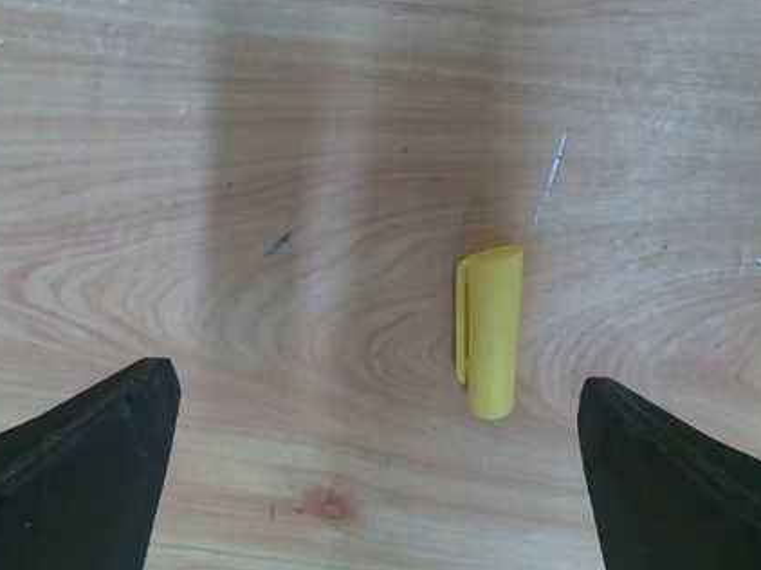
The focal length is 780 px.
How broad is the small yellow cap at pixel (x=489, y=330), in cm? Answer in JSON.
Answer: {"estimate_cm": 1.5}
